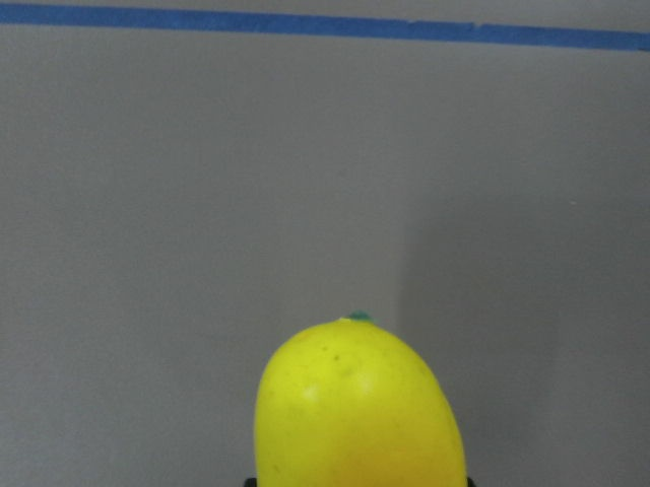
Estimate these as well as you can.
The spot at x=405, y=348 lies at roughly 174 mm from the camera.
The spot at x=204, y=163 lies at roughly 234 mm from the camera.
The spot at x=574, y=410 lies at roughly 240 mm from the camera.
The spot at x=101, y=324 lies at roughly 231 mm from the camera.
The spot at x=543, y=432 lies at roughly 239 mm from the camera.
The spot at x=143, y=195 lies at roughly 232 mm from the camera.
